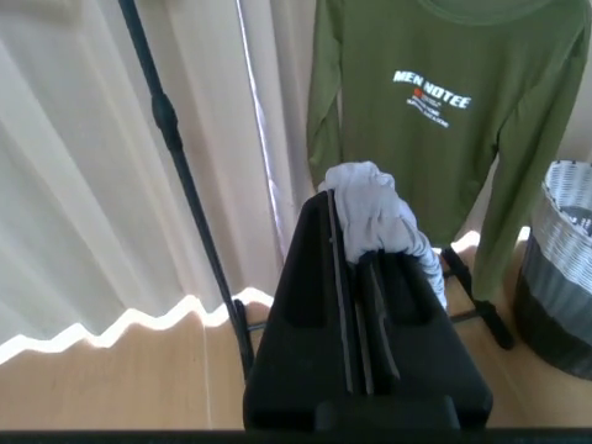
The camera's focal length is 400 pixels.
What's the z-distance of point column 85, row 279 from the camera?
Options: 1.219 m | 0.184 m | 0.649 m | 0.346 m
1.219 m

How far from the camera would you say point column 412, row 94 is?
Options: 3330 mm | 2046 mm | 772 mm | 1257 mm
772 mm

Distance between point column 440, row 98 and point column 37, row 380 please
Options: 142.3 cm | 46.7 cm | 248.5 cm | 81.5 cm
142.3 cm

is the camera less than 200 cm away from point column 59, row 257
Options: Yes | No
Yes

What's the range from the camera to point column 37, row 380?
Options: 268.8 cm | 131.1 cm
131.1 cm

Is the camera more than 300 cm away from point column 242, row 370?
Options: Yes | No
No

